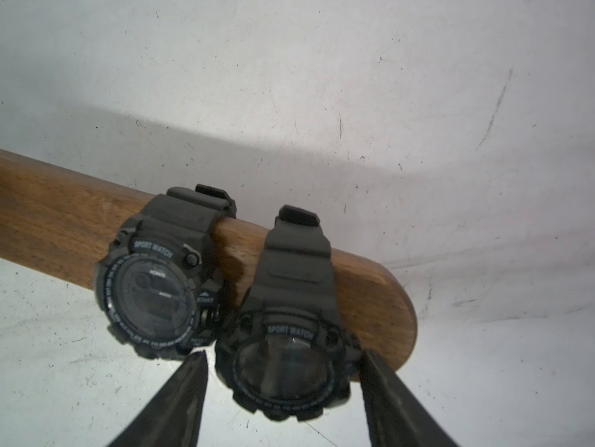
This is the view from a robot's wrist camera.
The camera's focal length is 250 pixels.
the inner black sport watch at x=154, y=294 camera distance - 9.5 cm
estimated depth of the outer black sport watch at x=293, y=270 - 9.2 cm
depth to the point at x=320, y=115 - 19.1 cm
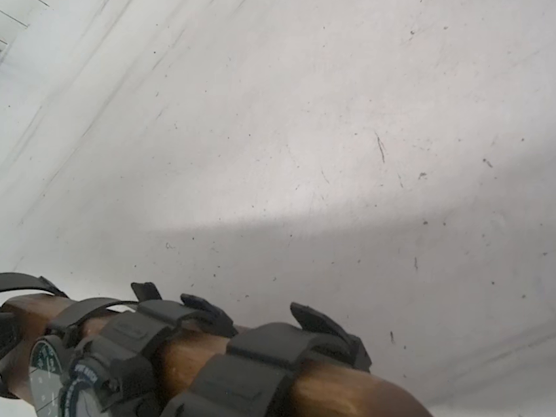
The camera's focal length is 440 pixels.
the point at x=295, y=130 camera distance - 26.5 cm
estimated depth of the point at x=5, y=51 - 73.8 cm
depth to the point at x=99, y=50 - 49.3 cm
